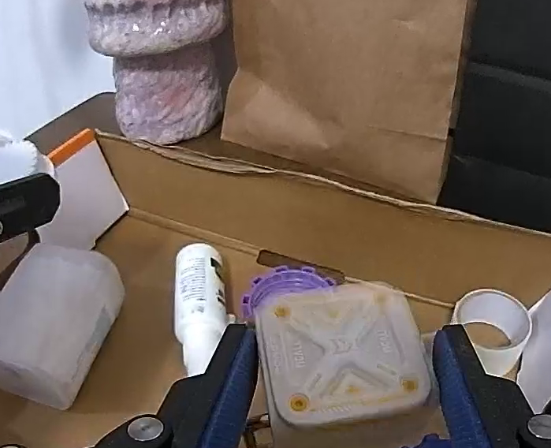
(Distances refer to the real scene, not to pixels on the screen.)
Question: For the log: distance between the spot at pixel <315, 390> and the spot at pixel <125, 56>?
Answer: Close to 349 mm.

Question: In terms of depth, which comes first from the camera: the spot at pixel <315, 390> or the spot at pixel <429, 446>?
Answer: the spot at pixel <315, 390>

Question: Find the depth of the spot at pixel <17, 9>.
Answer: The camera is 603 mm from the spot at pixel <17, 9>.

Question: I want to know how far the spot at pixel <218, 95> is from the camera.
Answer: Approximately 455 mm.

